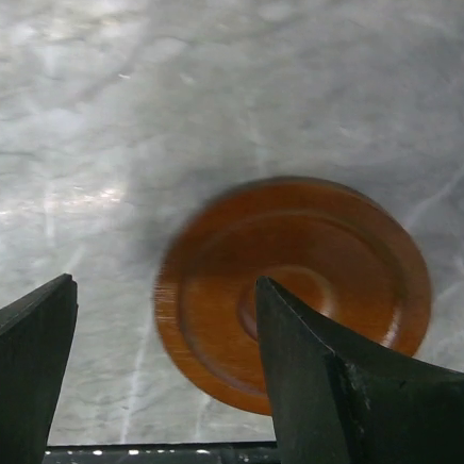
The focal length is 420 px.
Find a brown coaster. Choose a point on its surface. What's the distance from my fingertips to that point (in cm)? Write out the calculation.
Where the fingertips would meet: at (164, 283), depth ≈ 14.9 cm
Brown coaster: at (310, 233), depth ≈ 16.1 cm
Ahead = object depth - fingertip depth = 16.1 - 14.9 = 1.2 cm
Right of the fingertips ≈ 5.5 cm
Down from the fingertips ≈ -1.8 cm
Straight-line distance = sqrt(ahead^2 + right^2 + down^2) = sqrt(1.2^2 + 5.5^2 + (-1.8)^2) = 5.9 cm
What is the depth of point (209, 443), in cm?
21.8
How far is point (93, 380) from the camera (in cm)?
21.2
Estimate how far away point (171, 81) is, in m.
0.151
